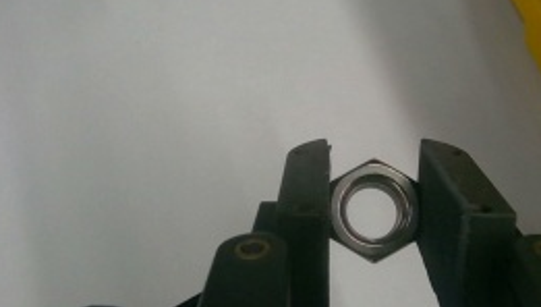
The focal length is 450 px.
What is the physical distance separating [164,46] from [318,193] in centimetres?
17.6

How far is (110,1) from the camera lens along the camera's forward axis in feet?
0.813

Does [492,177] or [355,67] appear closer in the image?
[492,177]

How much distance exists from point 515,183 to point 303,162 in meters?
0.144

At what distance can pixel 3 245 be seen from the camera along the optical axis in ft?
0.682

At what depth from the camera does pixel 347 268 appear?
0.620 ft

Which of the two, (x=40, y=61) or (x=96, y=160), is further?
(x=40, y=61)

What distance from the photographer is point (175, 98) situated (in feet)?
0.738

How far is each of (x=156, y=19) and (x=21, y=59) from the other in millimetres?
67

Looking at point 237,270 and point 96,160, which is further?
point 96,160

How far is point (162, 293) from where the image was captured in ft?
0.636

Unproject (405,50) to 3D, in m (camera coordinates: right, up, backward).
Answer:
(0.069, 0.052, -0.222)

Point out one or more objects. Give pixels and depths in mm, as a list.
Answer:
- white table (104, 67): 234 mm

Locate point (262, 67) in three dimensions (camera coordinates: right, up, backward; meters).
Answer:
(-0.003, 0.043, -0.226)

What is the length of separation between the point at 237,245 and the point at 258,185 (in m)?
0.132

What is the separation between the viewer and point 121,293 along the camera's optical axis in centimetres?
19.6

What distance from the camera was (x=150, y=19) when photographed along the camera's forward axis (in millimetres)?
242

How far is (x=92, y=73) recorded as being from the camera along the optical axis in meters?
0.234
